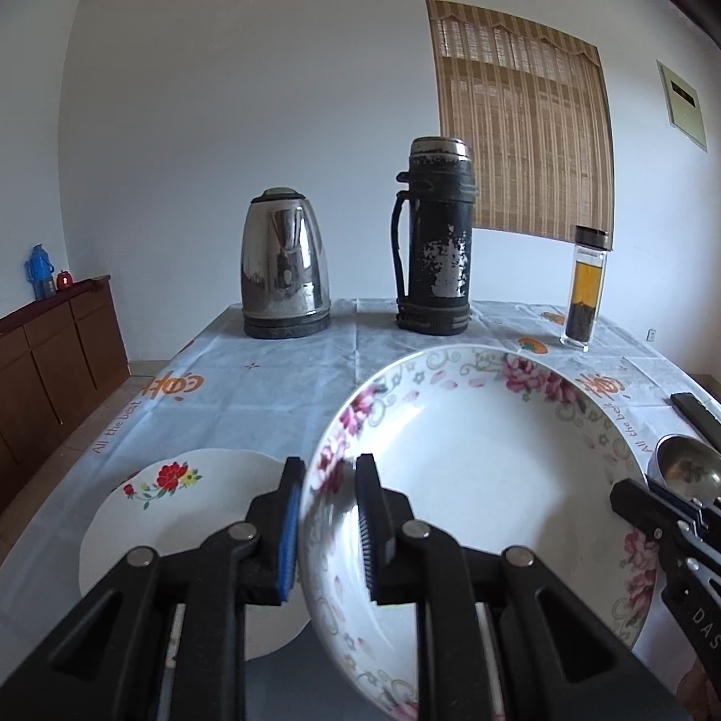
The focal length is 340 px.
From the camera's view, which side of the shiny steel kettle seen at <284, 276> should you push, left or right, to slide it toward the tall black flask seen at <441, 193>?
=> left
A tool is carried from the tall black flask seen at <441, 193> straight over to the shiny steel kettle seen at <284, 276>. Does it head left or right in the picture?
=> left
